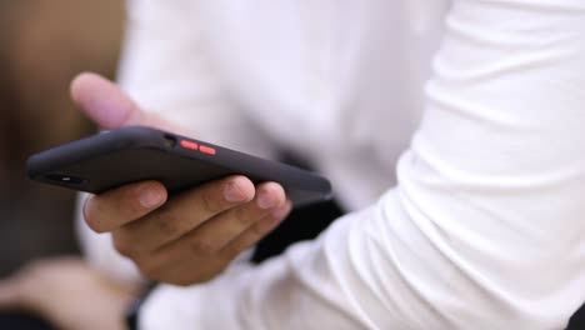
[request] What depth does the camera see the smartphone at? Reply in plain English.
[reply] Maybe 49 cm.
